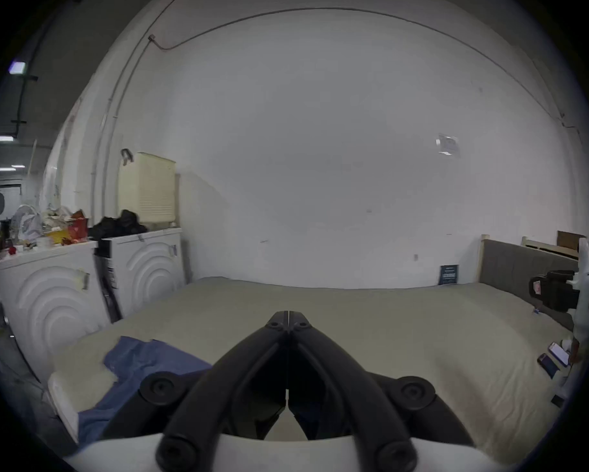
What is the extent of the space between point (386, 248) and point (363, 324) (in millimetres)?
561

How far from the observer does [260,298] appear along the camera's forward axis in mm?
907

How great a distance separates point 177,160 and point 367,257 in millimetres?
1554

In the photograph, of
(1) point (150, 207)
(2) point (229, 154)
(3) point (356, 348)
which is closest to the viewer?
(3) point (356, 348)

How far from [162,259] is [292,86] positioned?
1422mm

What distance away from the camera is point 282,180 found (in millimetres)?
1084

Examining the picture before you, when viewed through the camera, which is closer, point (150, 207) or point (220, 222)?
point (150, 207)

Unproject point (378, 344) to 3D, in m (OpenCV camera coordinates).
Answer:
(0.285, 0.361, 0.501)

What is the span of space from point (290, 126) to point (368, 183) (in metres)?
0.60

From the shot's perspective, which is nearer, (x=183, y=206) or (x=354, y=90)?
(x=354, y=90)

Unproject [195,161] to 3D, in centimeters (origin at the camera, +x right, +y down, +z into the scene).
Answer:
(-72.8, -55.2, 115.8)

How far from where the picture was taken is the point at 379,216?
102.4cm

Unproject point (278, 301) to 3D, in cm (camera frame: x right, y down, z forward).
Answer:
(-8.0, 32.8, 87.7)

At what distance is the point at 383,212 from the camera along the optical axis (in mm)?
1019

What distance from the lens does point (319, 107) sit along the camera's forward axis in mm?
995

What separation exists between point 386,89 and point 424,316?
4.625 ft

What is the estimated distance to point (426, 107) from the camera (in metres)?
0.88

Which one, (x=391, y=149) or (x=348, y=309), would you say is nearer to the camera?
(x=348, y=309)

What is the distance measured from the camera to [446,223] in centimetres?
95.7

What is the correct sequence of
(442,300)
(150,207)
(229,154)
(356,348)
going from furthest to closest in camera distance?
1. (229,154)
2. (150,207)
3. (442,300)
4. (356,348)

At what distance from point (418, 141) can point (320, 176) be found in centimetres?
73.3

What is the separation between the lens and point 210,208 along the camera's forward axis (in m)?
1.18

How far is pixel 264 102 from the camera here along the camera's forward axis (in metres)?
1.04
